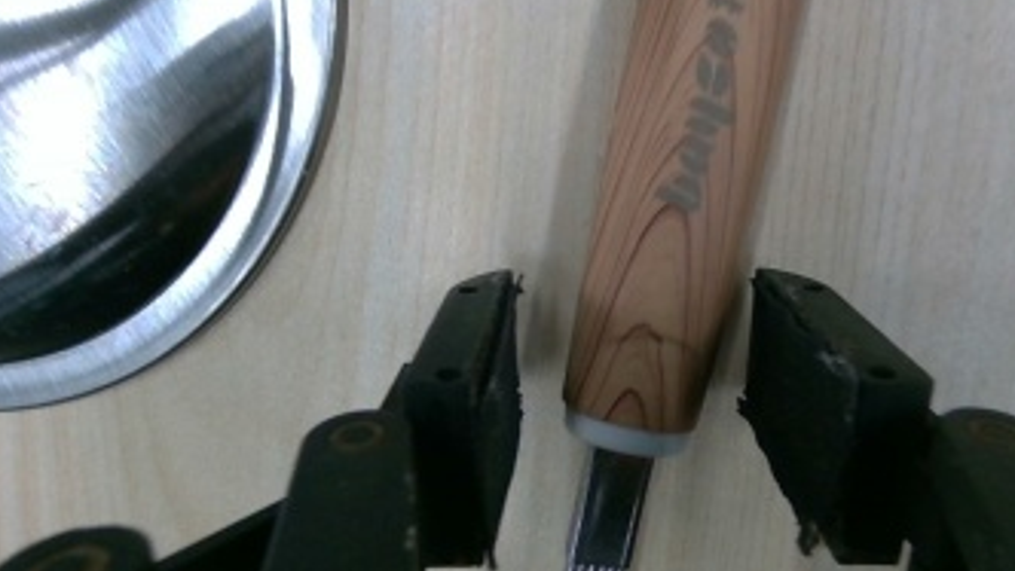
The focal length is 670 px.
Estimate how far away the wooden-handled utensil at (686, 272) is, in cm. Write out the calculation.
True span ~ 2.3 cm
Opposite edges: (590, 249), (739, 285)
Span in pixels = sqrt((739 - 590)**2 + (285 - 249)**2) = 153 px
Distance from the camera = focal length * true span / span in pixels = 670 * 2.3 / 153 = 10.1 cm
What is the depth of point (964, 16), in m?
0.104
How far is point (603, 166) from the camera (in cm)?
10.2
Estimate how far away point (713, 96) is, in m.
0.093
